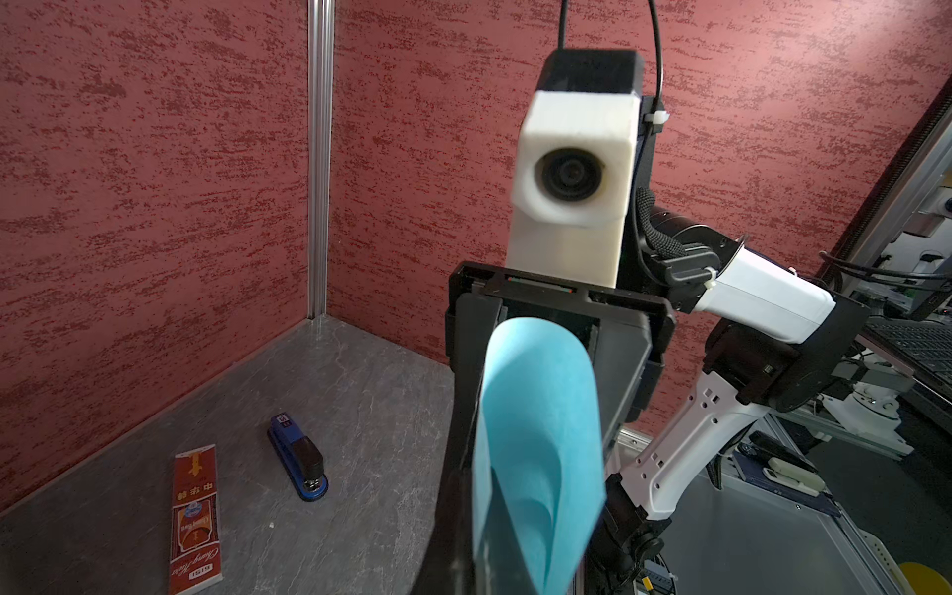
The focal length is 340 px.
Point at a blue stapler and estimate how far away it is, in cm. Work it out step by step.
Location: (302, 463)
Edge pixels: (279, 413), (321, 497)
Span in the image = √((321 − 279)² + (497 − 413)²) = 94 px
Real span ≈ 15.0 cm
Distance = focal length × real span ÷ span in the image = 340 × 15.0 ÷ 94 = 54.3 cm
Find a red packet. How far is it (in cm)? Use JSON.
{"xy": [196, 520], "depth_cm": 43.8}
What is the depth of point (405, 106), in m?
0.689
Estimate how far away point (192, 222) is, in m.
0.550
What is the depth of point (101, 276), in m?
0.457
